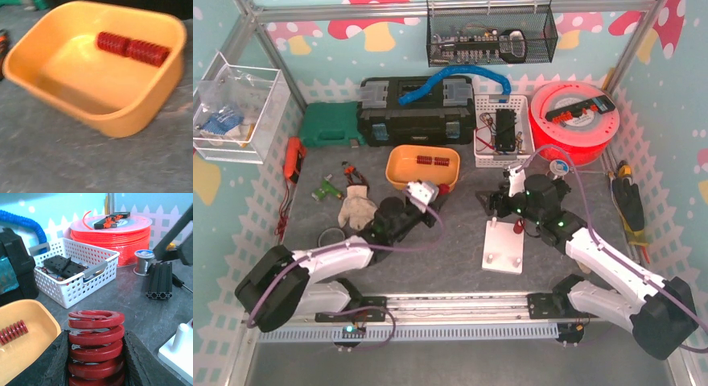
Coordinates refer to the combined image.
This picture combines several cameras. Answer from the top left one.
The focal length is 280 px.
Tell me the distance from the camera to the orange tray near (95, 61). Answer in centimeters.
roughly 42.7 centimetres
I want to know how far the spot at (169, 99) is from the camera. Answer in centimeters.
roughly 34.0 centimetres
Tell me if the spot at (104, 103) is nearer to the camera than 20 centimetres. Answer yes or no.
no
How far into the scene is the spot at (71, 129), counting from the camera, in centimeters?
roughly 36.8 centimetres
Estimate the extra distance from the camera to the spot at (0, 91) compared with the spot at (161, 0). Answer in centimeters.
roughly 8.7 centimetres
Length of the straight line joining the orange tray near (95, 61) and the spot at (0, 91), in centimeters?
roughly 17.9 centimetres
What's the z-distance of the spot at (105, 147) from the camera, in centimeters?
roughly 33.2 centimetres
